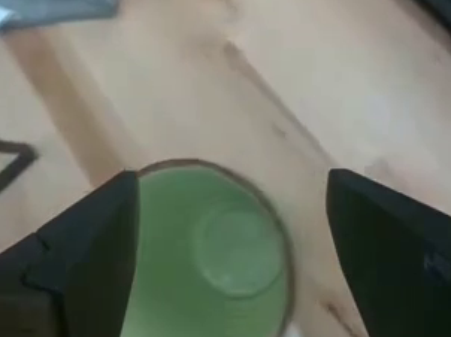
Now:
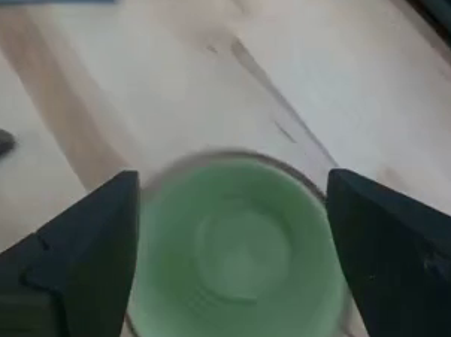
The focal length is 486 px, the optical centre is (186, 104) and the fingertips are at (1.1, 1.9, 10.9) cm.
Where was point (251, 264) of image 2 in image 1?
[248, 260]
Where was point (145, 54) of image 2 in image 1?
[144, 63]
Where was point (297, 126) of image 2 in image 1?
[292, 124]
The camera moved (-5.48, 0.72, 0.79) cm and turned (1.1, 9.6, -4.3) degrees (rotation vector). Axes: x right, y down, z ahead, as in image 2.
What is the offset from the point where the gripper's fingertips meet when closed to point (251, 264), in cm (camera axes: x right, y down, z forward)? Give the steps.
In image 1: (248, 260)
Lens distortion: small
Corrected for the turn = (248, 260) rotated by (-1.1, -9.6, 4.3) degrees = (154, 271)
Shift in x = 154 - 251 = -97 px
Pixels from centre = 154 - 186 = -32 px
Depth = (focal length * move right - pixels from centre * move ahead) / shift = (486 * (-5.48) - (-32) * 0.79) / (-97) = (-2663.28 - (-25.28)) / (-97) = -2638 / (-97) = 27.2 cm
Right of the camera = (x - centre x) * depth / focal length = (251 - 186) * 27.2 / 486 = 3.6 cm
Down from the camera = (y - centre y) * depth / focal length = (264 - 104) * 27.2 / 486 = 9.0 cm
Offset = (right, down, depth) - fingertips = (3.6, 9.0, 27.2) - (1.1, 1.9, 10.9) = (2.5, 7.1, 16.3) cm
Between the fingers? no
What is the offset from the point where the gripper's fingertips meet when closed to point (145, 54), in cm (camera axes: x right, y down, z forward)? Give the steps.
In image 1: (144, 63)
Lens distortion: small
Corrected for the turn = (144, 63) rotated by (-1.1, -9.6, 4.3) degrees = (63, 65)
Shift in x = 63 - 145 = -82 px
Pixels from centre = 63 - 186 = -123 px
Depth = (focal length * move right - pixels from centre * move ahead) / shift = (486 * (-5.48) - (-123) * 0.79) / (-82) = (-2663.28 - (-97.17)) / (-82) = -2566.11 / (-82) = 31.3 cm
Right of the camera = (x - centre x) * depth / focal length = (145 - 186) * 31.3 / 486 = -2.6 cm
Down from the camera = (y - centre y) * depth / focal length = (54 - 104) * 31.3 / 486 = -3.2 cm
Offset = (right, down, depth) - fingertips = (-2.6, -3.2, 31.3) - (1.1, 1.9, 10.9) = (-3.7, -5.1, 20.4) cm
Between the fingers? no
